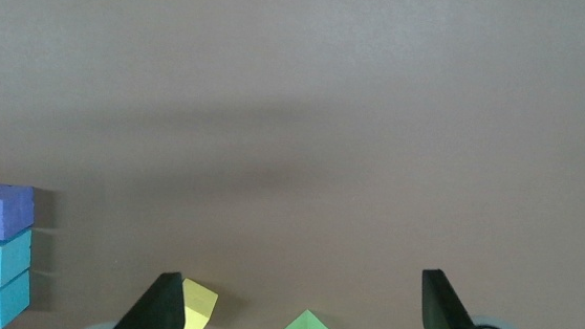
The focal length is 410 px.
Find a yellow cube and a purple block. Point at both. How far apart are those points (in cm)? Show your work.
Yellow cube: pixel (198, 299), depth ≈ 60.3 cm
Purple block: pixel (12, 200), depth ≈ 56.0 cm
Offset across the image ≈ 29.1 cm
Depth offset = 60.3 - 56.0 = 4.3 cm
Straight-line distance = √(offset across the image² + depth offset²) = √(29.1² + 4.3²) = 29.4 cm
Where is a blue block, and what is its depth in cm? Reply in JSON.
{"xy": [9, 299], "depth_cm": 58.4}
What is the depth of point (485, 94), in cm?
60.1
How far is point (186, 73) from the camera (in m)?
0.581
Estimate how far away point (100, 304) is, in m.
0.636
